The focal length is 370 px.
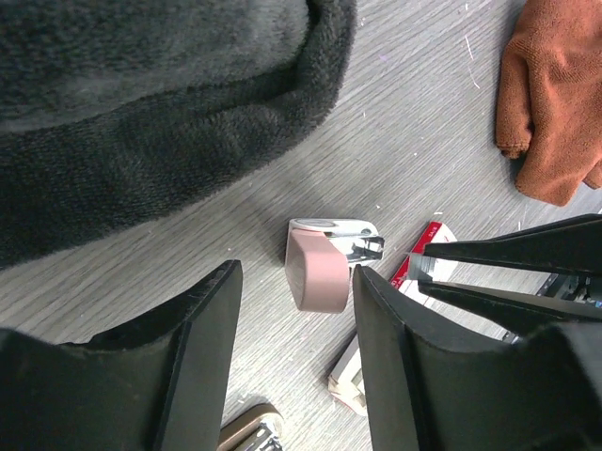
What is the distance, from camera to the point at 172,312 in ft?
0.30

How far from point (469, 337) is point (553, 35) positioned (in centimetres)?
26.9

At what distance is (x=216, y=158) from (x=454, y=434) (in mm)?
87

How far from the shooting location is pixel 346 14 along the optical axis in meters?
0.10

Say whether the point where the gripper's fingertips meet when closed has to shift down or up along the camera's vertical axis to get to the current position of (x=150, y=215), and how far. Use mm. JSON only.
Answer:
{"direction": "up", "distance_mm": 20}

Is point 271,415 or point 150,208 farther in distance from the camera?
point 271,415

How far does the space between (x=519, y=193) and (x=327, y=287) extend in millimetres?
275

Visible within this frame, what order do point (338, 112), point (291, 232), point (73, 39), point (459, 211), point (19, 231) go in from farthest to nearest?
point (459, 211) → point (338, 112) → point (291, 232) → point (19, 231) → point (73, 39)

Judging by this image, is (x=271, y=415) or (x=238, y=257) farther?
(x=271, y=415)

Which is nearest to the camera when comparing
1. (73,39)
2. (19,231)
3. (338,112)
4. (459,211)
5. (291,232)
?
(73,39)

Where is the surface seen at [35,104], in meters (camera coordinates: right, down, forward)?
(-0.046, -0.021, 0.063)

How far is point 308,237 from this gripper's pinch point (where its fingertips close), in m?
0.02

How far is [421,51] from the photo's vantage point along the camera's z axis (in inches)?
8.83

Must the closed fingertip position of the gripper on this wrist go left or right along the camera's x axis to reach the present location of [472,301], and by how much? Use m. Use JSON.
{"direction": "right", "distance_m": 0.072}

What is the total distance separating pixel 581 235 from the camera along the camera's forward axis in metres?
0.12

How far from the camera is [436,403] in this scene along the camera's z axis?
2.43 inches

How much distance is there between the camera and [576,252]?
0.391ft

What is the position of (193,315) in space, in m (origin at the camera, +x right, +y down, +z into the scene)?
(-0.026, 0.021, 0.089)

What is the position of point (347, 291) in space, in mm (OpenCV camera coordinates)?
(16, 22, 125)

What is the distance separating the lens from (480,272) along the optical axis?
31.0cm

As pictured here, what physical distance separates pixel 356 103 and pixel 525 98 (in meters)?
0.15

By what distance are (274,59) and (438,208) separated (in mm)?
194

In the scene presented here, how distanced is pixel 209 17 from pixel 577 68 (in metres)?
0.29

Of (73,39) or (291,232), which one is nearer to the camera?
(73,39)

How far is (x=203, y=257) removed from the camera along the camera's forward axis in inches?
6.71

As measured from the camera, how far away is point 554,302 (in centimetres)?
14.3

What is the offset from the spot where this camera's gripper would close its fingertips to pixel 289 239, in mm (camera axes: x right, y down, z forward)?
(-3, -11, 23)
